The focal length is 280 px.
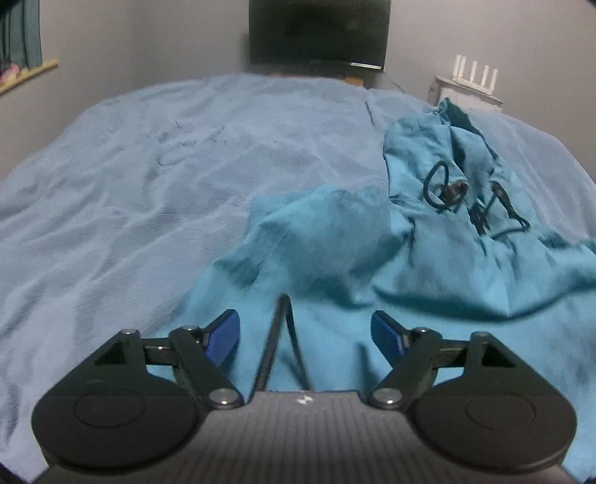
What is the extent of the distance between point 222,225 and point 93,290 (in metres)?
0.162

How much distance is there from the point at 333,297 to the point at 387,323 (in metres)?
0.065

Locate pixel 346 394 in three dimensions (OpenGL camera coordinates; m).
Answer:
(0.012, -0.036, -0.062)

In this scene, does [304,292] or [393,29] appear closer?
[304,292]

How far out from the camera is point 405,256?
0.196 m

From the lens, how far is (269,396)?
0.201 ft

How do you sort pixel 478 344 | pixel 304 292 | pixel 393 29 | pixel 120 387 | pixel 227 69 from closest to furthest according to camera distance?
pixel 120 387, pixel 478 344, pixel 304 292, pixel 393 29, pixel 227 69

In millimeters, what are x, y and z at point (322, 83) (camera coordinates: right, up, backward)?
(77, 508, -730)

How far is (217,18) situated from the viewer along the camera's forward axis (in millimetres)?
1463

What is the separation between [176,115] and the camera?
0.561m

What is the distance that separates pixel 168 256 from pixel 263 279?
136mm

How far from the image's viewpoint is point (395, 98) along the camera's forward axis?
643 mm

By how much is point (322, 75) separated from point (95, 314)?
6.211 feet

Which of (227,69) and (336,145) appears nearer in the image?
(336,145)

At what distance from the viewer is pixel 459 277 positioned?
0.181 m

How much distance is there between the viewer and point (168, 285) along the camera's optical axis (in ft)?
0.791

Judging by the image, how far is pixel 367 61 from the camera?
1.417 metres

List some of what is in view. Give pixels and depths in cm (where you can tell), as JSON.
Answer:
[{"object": "blue-blanketed bed", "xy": [148, 178], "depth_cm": 37.6}, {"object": "crumpled teal garment", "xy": [335, 242]}]
